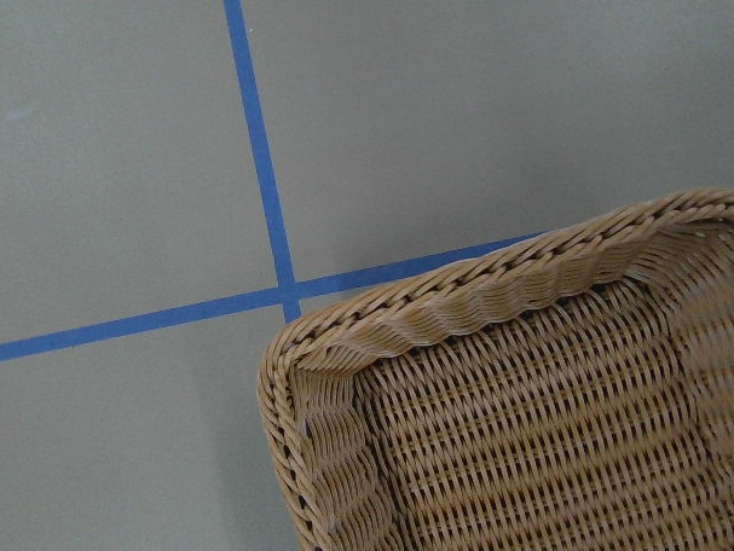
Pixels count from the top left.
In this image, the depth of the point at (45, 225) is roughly 34.1 centimetres.
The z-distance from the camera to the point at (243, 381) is 32.5 centimetres.
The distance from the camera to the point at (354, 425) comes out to 29.9 centimetres.
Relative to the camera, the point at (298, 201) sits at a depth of 33.2 centimetres.
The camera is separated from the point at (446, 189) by 32.6 centimetres.
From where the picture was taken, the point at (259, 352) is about 32.6 centimetres away.
